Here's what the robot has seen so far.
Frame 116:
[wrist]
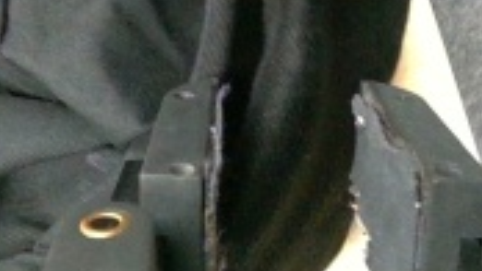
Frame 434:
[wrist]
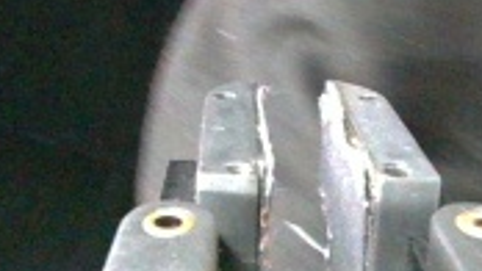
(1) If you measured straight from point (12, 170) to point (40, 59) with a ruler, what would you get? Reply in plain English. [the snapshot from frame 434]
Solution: Taking depth into account, point (12, 170) and point (40, 59) are 22.6 cm apart.
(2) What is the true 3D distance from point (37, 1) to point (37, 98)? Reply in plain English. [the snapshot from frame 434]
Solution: The real-world distance between point (37, 1) and point (37, 98) is approximately 19.2 cm.
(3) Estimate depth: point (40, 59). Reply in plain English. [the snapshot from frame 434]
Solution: Seen from the camera, point (40, 59) lies at a depth of 118.4 cm.
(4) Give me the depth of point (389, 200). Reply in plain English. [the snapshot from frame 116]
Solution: The z-distance from the camera to point (389, 200) is 8.5 cm.
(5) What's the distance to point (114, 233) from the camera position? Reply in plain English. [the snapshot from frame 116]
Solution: The estimated depth of point (114, 233) from the camera is 7.0 cm.
